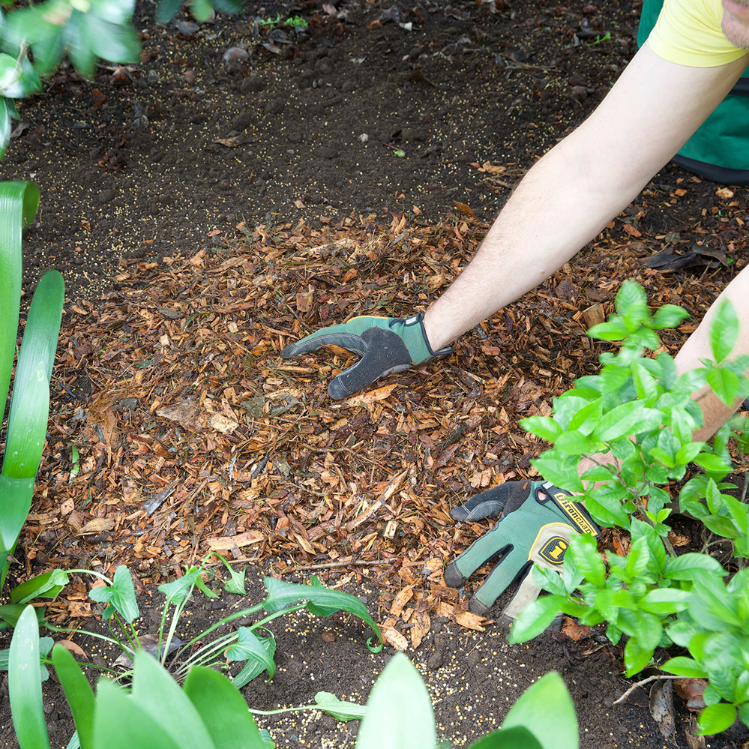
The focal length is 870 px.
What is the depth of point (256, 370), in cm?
120.7
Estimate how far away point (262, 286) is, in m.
1.301
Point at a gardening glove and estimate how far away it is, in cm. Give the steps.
Position in the image: (371, 347)
Opposite edges: (284, 358), (449, 347)
Apparent span = √((449 - 284)² + (358 - 347)²) = 165 px
Actual span ≈ 22.1 cm
Depth = focal length × actual span / apparent span = 870 × 22.1 / 165 = 116.5 cm
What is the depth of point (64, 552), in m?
1.058
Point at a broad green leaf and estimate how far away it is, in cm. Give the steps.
Position in the image: (315, 600)
Opposite edges: (265, 588), (373, 619)
Apparent span = √((373 - 265)² + (619 - 588)²) = 112 px
Actual span ≈ 11.7 cm
Depth = focal length × actual span / apparent span = 870 × 11.7 / 112 = 90.9 cm
